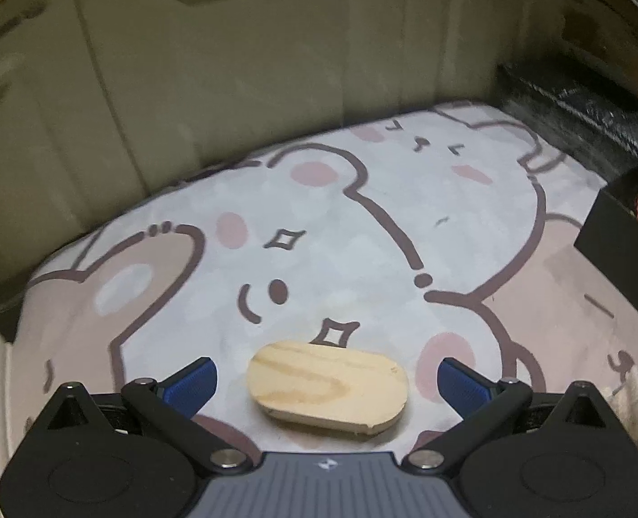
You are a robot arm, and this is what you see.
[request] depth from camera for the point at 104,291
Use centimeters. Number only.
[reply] 26.2
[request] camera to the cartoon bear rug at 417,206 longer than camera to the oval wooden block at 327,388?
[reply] Yes.
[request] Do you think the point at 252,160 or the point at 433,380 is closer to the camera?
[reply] point at 433,380
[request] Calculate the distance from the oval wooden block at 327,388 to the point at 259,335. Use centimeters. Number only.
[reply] 7.0
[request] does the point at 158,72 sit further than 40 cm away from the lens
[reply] No.
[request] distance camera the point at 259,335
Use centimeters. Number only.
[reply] 22.2
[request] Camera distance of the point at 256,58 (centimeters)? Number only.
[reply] 30.4
